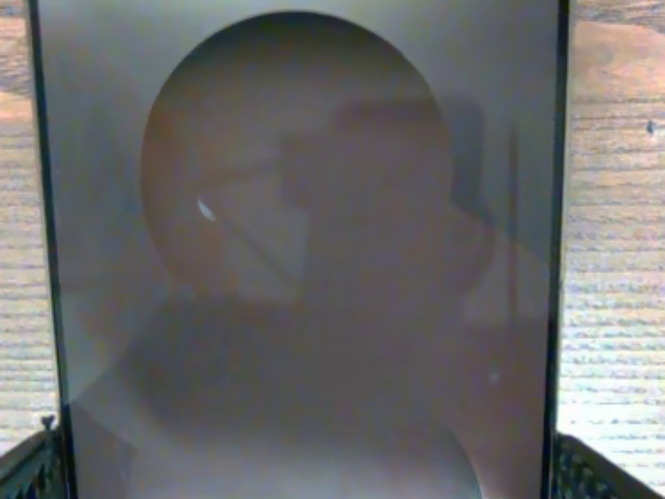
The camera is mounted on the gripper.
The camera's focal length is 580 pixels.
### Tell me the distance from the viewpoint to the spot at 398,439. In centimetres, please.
Roughly 9.5 centimetres

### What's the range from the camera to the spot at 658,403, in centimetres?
Roughly 14.3 centimetres

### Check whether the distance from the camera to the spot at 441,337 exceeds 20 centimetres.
No

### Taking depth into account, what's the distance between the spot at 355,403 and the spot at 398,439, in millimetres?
Roughly 9 millimetres

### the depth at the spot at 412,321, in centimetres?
Roughly 9.2 centimetres

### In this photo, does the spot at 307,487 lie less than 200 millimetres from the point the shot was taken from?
Yes

